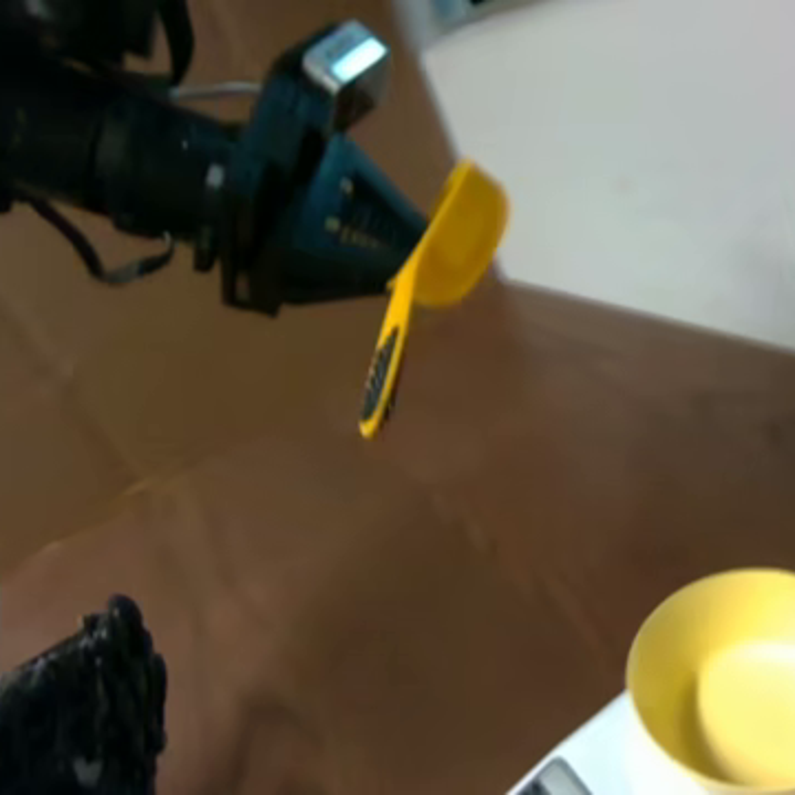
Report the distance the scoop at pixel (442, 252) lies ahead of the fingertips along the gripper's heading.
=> Around 8.1in to go.
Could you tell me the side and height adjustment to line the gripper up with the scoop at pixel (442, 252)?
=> Just 0.8in left and 0.2in up.
